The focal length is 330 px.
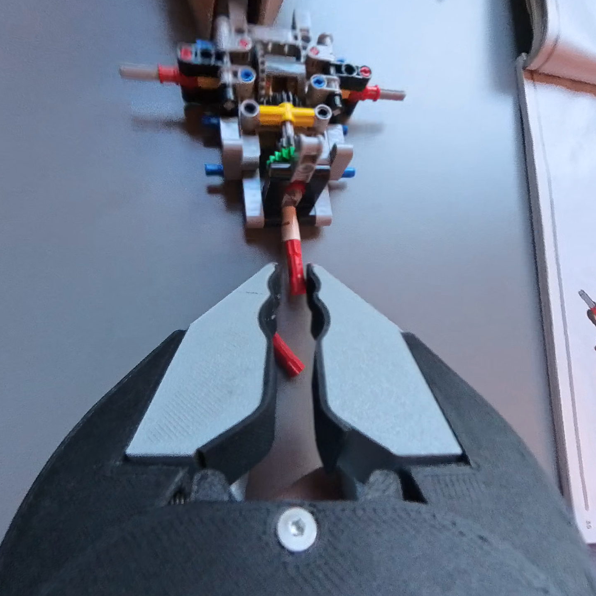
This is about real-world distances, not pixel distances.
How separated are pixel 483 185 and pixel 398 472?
0.18m

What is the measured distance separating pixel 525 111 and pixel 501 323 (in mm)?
132

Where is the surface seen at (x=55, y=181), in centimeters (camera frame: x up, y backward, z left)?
(5.0, -14.4, 10.5)

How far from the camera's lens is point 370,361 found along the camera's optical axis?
86mm

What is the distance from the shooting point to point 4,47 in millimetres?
151

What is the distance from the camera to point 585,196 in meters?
0.20

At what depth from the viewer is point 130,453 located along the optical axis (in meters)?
0.06

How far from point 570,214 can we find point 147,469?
238mm

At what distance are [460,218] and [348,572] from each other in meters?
0.18

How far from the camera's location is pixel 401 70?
19.5 centimetres

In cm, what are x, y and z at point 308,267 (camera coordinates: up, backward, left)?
(1.2, -13.6, -0.4)

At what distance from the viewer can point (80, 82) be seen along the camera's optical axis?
0.15 meters

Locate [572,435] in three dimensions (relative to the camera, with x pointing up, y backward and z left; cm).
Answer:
(-6.7, -16.5, -13.5)

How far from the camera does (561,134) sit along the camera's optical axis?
20.3cm

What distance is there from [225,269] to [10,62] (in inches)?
5.29

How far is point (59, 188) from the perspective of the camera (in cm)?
14.4

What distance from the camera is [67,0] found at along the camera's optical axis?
16.2cm
